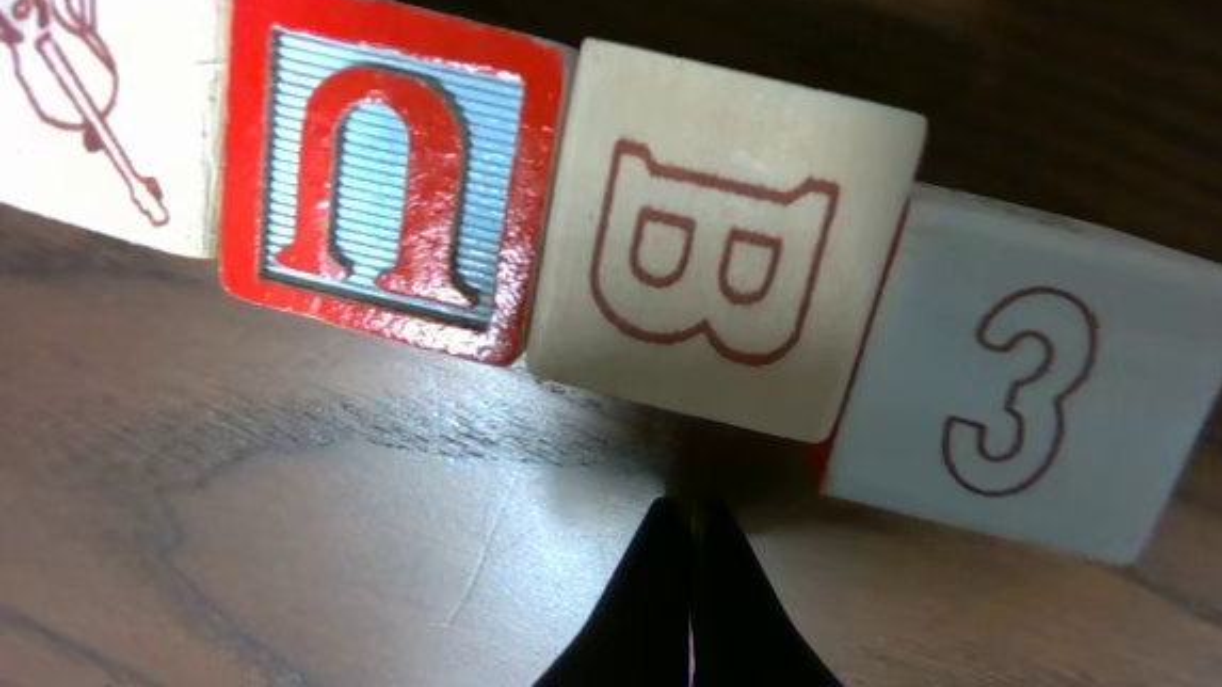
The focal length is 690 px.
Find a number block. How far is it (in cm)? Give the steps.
Position in the image: (1058, 331)
Edge pixels: (870, 330), (1197, 434)
Size in the image = sqrt((1197 - 870)^2 + (434 - 330)^2) = 343 px
True size: about 3.0 cm
Depth = focal length * true size / size in the image = 690 * 3.0 / 343 = 6.0 cm
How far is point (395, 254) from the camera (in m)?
0.063
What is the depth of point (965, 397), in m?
0.061
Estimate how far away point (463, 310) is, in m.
0.063
